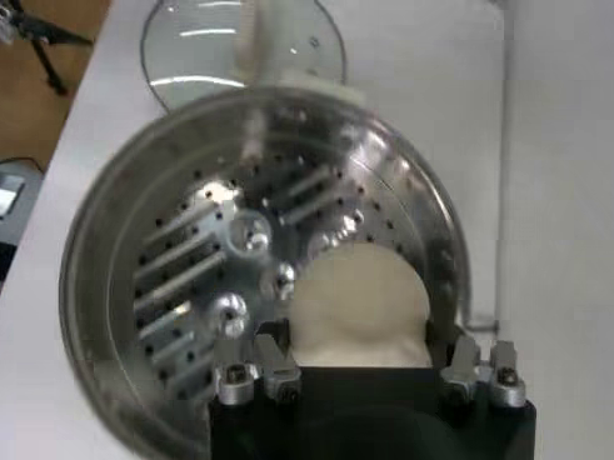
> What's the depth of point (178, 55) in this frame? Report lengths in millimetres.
582mm.
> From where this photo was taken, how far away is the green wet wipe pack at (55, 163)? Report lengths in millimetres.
Can't see any green wet wipe pack.
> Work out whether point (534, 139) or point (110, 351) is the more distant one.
Point (534, 139).
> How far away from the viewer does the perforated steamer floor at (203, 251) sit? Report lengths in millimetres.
371mm.
